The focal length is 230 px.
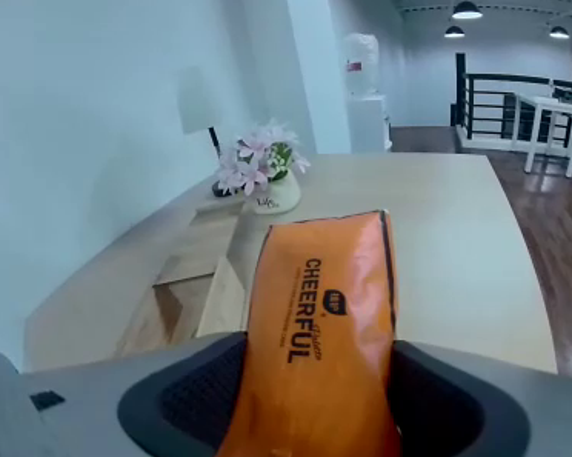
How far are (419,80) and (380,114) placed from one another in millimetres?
4048

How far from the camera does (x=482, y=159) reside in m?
0.504

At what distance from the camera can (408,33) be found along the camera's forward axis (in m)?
3.658

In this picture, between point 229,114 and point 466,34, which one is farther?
point 466,34

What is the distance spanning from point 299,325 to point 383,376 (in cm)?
3.8

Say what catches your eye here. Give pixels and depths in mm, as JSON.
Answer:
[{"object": "pack", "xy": [314, 326], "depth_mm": 86}]

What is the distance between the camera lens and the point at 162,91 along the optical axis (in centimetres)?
73.7

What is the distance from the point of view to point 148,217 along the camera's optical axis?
766mm

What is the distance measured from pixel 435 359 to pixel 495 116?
4.074 meters

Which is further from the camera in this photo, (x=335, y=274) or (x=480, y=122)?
(x=480, y=122)

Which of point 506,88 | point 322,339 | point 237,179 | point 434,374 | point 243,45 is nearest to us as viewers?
point 434,374

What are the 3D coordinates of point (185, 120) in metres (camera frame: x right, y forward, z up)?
(-0.295, 0.621, 0.303)

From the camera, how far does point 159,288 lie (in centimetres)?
30.7

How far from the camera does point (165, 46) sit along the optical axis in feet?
2.284

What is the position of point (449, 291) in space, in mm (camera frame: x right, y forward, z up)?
(208, 247, -84)

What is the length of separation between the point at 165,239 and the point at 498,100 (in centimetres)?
425.3

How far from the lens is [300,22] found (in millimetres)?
903

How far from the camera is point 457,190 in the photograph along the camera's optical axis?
16.41 inches
